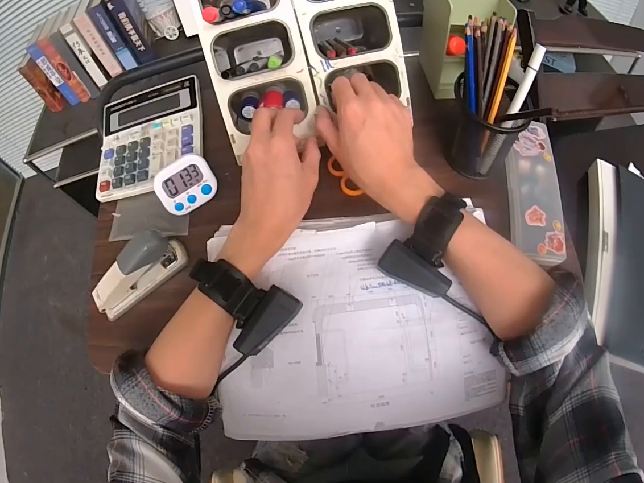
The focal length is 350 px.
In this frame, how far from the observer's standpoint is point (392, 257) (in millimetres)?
310

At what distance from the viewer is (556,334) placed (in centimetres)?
23.0

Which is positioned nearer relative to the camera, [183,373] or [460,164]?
[183,373]

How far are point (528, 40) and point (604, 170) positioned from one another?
0.813ft

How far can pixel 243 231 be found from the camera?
0.307 metres

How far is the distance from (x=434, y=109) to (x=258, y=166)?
0.858ft

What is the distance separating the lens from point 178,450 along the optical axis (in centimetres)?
25.1

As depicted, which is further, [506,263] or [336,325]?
[336,325]

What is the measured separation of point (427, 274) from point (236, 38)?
36.9 cm

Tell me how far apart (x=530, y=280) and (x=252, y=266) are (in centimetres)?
24.5

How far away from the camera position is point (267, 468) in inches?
16.07

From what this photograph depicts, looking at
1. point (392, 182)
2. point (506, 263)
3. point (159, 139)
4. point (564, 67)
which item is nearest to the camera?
point (506, 263)

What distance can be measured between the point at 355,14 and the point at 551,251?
35.8cm

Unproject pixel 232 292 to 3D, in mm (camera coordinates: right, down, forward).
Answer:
(-76, 44, 289)

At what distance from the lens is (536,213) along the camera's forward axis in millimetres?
325

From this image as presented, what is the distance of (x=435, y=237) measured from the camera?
29.4cm

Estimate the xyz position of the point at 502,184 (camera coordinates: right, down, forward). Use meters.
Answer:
(0.214, -0.063, 0.368)

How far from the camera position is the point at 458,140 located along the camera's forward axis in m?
0.354

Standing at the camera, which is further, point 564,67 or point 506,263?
point 564,67

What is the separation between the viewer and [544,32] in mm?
465

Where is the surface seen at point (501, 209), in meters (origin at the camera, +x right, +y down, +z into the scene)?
(0.205, -0.033, 0.359)

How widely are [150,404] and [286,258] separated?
0.631 feet

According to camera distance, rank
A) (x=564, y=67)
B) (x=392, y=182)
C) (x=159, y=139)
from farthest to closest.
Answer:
(x=564, y=67) > (x=159, y=139) > (x=392, y=182)
